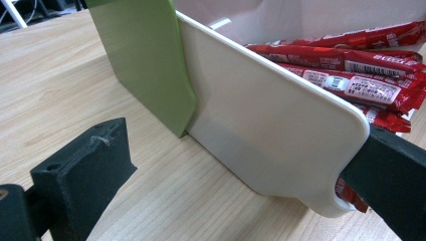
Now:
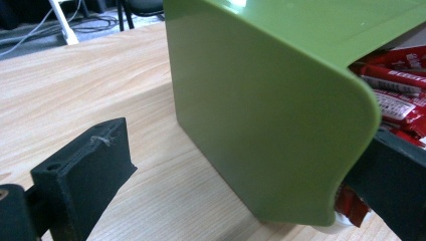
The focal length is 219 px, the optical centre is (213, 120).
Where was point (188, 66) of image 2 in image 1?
[103, 19]
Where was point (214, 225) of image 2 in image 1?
[144, 146]
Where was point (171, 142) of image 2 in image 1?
[112, 95]
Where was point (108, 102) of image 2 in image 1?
[56, 72]
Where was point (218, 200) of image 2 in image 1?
[149, 129]
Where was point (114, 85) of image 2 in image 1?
[61, 59]
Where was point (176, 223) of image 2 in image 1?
hidden
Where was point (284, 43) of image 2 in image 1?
out of view
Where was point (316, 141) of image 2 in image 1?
[164, 39]
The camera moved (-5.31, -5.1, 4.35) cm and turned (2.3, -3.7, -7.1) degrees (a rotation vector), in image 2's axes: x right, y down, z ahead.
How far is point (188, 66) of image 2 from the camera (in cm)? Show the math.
Match in image 1: (103, 19)
Lens distortion: small
Without the rotation = (103, 19) rotated by (-2.3, 3.7, 7.1) degrees = (134, 21)
Shift in x = 134 - 188 = -54 px
Pixels from centre = 134 - 213 = -79 px
Depth = (focal length · move right - pixels from centre · move ahead) / shift = (219 · (-5.31) - (-79) · 4.35) / (-54) = (-1162.89 - (-343.65)) / (-54) = -819.24 / (-54) = 15.2 cm
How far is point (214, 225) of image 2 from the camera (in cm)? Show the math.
Match in image 1: (144, 146)
Lens distortion: small
Without the rotation = (144, 146) rotated by (-2.3, 3.7, 7.1) degrees = (156, 147)
Shift in y = 147 - 225 = -78 px
Pixels from centre = 147 - 120 = 27 px
Depth = (focal length · move down - pixels from centre · move ahead) / shift = (219 · (-5.1) - 27 · 4.35) / (-78) = (-1116.9 - 117.45) / (-78) = -1234.35 / (-78) = 15.8 cm
